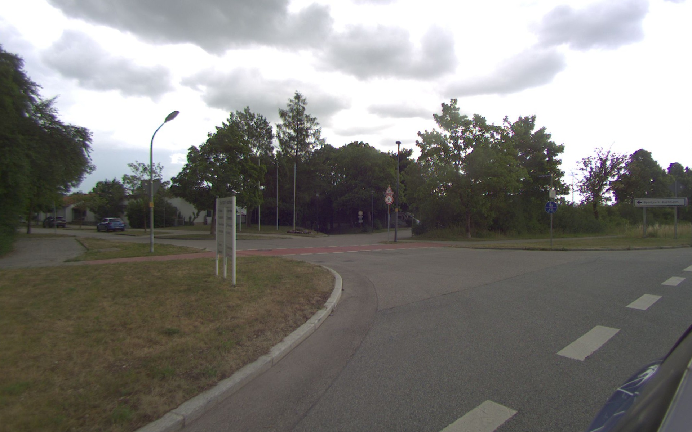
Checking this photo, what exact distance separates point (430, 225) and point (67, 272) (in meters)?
24.2

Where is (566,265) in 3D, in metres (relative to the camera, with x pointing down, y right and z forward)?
(1.49, 6.51, 10.38)

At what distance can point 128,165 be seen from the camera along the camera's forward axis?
32.9 m

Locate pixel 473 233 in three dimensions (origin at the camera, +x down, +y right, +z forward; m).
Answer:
(1.58, 10.10, 27.36)

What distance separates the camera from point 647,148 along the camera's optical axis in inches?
1727

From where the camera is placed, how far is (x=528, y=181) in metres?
29.7

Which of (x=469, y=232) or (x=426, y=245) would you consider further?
(x=469, y=232)

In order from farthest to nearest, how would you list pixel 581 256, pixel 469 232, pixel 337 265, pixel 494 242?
pixel 469 232, pixel 494 242, pixel 581 256, pixel 337 265

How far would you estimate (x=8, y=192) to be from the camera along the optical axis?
14.8 meters

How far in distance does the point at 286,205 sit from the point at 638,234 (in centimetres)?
2924

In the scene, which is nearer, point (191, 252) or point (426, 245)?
point (191, 252)

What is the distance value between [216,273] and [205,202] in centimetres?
1892

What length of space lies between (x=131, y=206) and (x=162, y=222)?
4064 mm

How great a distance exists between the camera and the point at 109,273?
28.3ft

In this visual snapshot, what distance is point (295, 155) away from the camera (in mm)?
40210

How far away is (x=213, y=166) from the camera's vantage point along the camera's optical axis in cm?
2578

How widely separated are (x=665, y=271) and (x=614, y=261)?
2.31 meters

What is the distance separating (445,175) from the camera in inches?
1135

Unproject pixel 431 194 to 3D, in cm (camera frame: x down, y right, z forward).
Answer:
(-131, 699, 2774)

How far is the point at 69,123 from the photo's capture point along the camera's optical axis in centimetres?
1636

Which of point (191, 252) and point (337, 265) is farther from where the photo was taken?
point (191, 252)

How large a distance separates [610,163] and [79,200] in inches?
2420

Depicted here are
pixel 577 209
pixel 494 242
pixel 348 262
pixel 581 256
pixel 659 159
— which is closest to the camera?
pixel 348 262
